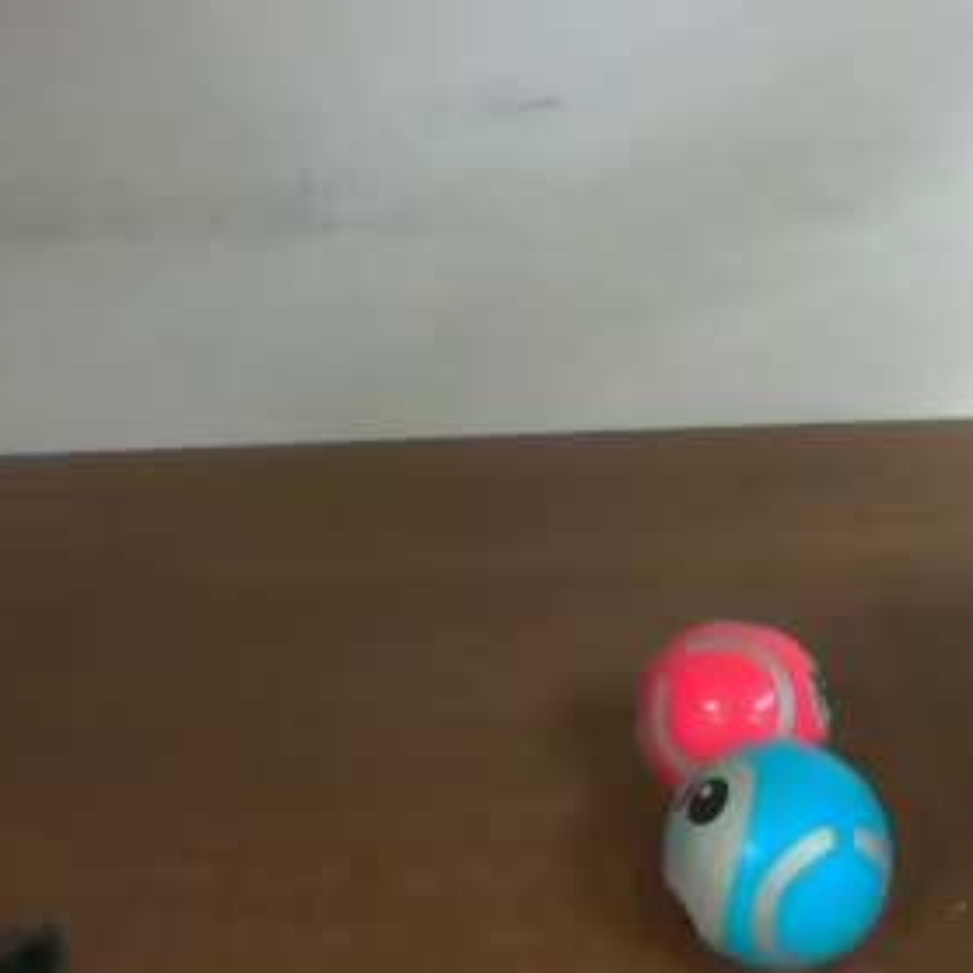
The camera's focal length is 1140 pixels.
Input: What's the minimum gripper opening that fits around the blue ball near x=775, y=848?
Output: Approximately 6 centimeters.
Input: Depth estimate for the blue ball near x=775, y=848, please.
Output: Approximately 28 centimeters.
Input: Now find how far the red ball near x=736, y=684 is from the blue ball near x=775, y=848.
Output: Approximately 7 centimeters.
